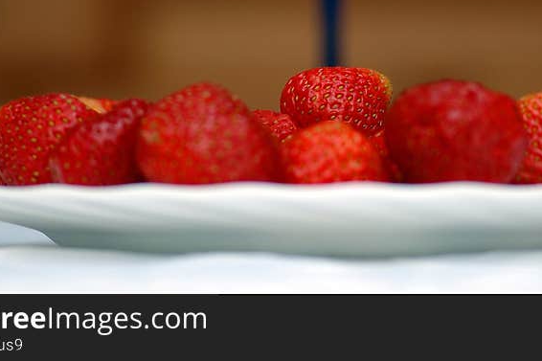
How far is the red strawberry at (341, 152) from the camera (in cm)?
60.9
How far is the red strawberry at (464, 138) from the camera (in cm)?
60.0
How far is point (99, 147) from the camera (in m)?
0.613
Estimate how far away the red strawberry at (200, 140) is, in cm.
59.6
